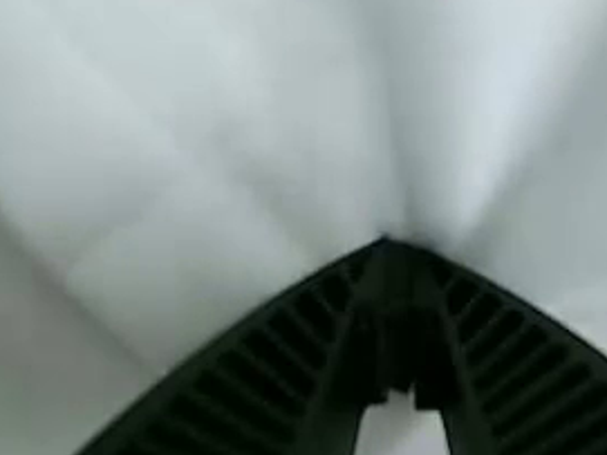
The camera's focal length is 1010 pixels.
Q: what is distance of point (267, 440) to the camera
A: 104 mm
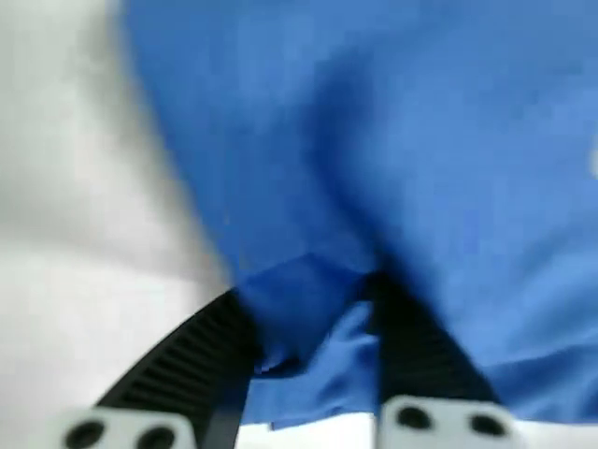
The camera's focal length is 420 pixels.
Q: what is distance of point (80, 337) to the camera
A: 116 mm
